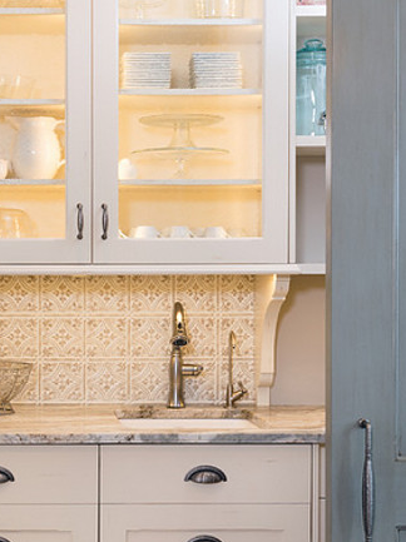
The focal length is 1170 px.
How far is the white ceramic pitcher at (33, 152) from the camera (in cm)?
342.2
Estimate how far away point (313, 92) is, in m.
3.521
